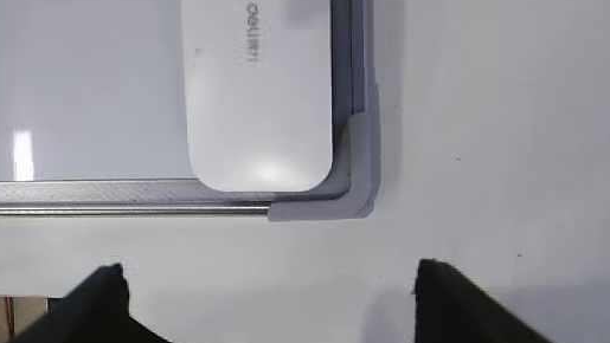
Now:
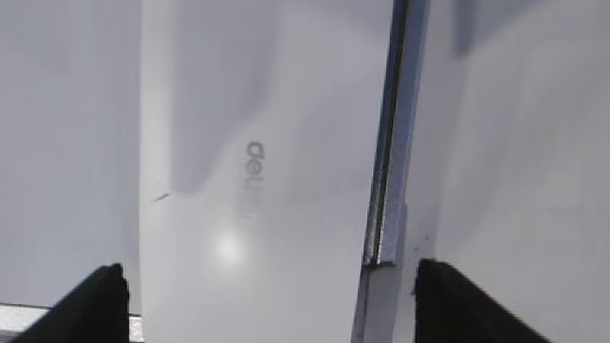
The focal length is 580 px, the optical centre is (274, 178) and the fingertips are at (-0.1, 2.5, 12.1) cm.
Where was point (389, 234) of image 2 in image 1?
[360, 89]
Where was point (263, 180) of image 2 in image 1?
[259, 29]
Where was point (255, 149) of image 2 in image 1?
[252, 8]
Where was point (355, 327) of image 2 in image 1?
[341, 160]
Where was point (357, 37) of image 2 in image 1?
out of view
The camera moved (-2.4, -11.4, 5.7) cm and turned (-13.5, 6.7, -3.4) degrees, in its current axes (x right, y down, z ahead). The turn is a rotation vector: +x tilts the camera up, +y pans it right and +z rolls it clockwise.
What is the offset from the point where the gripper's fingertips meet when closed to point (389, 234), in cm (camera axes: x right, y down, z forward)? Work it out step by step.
Match in image 1: (360, 89)
Lens distortion: small
Without the rotation = (360, 89) rotated by (13.5, -6.7, 3.4) degrees = (304, -53)
Shift in y = -53 - 234 = -287 px
Pixels from centre = -53 - 178 = -231 px
Depth = (focal length × move down - pixels from centre × move ahead) / shift = (580 × (-11.4) - (-231) × 5.7) / (-287) = (-6612 - (-1316.7)) / (-287) = -5295.3 / (-287) = 18.5 cm
Right of the camera = (x - centre x) × depth / focal length = (389 - 274) × 18.5 / 580 = 3.7 cm
Down from the camera = (y - centre y) × depth / focal length = (234 - 178) × 18.5 / 580 = 1.8 cm
Offset = (right, down, depth) - fingertips = (3.7, 1.8, 18.5) - (-0.1, 2.5, 12.1) = (3.8, -0.7, 6.4) cm
Is that point where the fingertips would close? no
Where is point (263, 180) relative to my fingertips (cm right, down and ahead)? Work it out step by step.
Match in image 1: (259, 29)
Lens distortion: small
Without the rotation = (259, 29) rotated by (13.5, -6.7, 3.4) degrees = (200, -134)
Shift in y = -134 - 180 = -314 px
Pixels from centre = -134 - 178 = -312 px
Depth = (focal length × move down - pixels from centre × move ahead) / shift = (580 × (-11.4) - (-312) × 5.7) / (-314) = (-6612 - (-1778.4)) / (-314) = -4833.6 / (-314) = 15.4 cm
Right of the camera = (x - centre x) × depth / focal length = (263 - 274) × 15.4 / 580 = -0.3 cm
Down from the camera = (y - centre y) × depth / focal length = (180 - 178) × 15.4 / 580 = 0.1 cm
Offset = (right, down, depth) - fingertips = (-0.3, 0.1, 15.4) - (-0.1, 2.5, 12.1) = (-0.2, -2.4, 3.3) cm
Is that point where the fingertips would close? no
